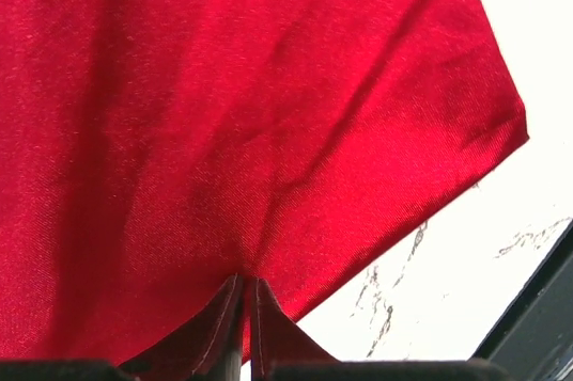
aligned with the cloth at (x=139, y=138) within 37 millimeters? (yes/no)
no
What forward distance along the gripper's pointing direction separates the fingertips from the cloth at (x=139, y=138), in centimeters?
1.6 centimeters
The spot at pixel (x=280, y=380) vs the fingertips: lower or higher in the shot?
lower
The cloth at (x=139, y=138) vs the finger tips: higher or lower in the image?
higher
